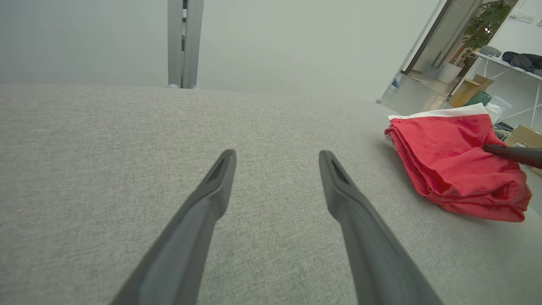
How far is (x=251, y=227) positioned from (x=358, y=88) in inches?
38.60

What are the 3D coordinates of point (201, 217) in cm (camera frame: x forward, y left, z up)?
(7.0, 2.4, -2.4)

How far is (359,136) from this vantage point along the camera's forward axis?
13.35 inches

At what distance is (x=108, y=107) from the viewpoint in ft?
0.740

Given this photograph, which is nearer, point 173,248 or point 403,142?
point 173,248

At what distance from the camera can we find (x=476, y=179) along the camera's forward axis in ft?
0.770

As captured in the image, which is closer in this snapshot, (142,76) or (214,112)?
(214,112)

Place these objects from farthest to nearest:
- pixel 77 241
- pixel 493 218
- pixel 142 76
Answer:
pixel 142 76, pixel 493 218, pixel 77 241

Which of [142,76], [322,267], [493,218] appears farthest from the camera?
[142,76]

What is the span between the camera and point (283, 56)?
688 millimetres

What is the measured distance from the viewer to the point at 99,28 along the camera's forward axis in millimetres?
432

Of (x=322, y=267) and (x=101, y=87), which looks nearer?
(x=322, y=267)

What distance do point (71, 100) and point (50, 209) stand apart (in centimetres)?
15.6

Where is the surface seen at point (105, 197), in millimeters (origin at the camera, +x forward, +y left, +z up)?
(141, 117, -36)

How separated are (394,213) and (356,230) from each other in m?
0.186

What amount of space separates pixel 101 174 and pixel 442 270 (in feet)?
0.998

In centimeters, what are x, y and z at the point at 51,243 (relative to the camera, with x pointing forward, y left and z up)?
(11.1, 12.8, -5.7)

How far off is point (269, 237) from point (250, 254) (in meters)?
0.019

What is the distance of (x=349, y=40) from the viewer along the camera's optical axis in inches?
30.23

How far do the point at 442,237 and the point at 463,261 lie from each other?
27 mm

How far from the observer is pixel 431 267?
179 mm

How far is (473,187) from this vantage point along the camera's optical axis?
227mm

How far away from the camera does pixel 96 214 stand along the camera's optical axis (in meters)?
0.131
